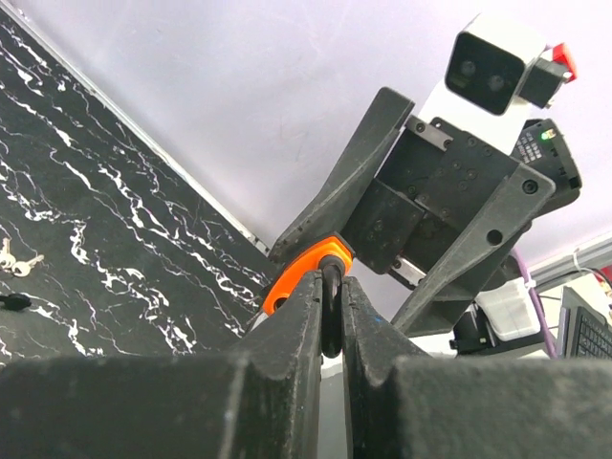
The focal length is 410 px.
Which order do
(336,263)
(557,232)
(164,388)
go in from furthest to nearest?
(557,232)
(336,263)
(164,388)

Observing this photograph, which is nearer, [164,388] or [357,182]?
[164,388]

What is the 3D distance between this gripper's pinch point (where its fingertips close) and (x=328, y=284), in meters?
0.014

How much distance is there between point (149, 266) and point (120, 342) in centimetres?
12.5

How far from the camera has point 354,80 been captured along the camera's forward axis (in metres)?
0.632

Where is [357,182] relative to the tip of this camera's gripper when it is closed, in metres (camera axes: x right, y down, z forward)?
(0.019, -0.045, 0.072)

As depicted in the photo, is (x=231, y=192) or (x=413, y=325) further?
(x=231, y=192)

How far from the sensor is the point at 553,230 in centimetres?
68.5

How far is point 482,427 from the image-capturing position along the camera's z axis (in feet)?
0.095

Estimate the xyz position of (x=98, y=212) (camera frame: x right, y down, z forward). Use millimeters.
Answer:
(-300, -24, 622)

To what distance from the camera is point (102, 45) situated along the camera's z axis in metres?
0.727

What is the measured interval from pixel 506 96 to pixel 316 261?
0.471 ft

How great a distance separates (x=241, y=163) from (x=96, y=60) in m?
0.301

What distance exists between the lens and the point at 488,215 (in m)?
0.202

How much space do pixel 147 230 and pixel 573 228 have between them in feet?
2.309

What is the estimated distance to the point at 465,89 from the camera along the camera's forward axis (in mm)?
235

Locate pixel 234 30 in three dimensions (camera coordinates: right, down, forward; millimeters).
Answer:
(-107, -305, 642)

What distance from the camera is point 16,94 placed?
2.048ft

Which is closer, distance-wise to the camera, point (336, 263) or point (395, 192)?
point (336, 263)

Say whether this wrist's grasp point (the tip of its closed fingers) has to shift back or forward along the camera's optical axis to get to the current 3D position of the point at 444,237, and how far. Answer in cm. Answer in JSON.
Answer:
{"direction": "forward", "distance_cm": 9.3}

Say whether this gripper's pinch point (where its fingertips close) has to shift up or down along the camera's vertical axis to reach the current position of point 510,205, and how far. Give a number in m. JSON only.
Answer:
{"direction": "up", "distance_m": 0.032}

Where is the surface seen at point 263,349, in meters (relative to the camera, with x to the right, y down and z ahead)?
(-0.008, 0.023, 0.081)

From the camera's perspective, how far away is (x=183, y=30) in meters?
0.668

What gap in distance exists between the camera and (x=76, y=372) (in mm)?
34

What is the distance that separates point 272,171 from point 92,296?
358 millimetres

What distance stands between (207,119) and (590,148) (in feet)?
2.051

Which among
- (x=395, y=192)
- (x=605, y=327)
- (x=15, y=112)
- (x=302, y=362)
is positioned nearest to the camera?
(x=302, y=362)
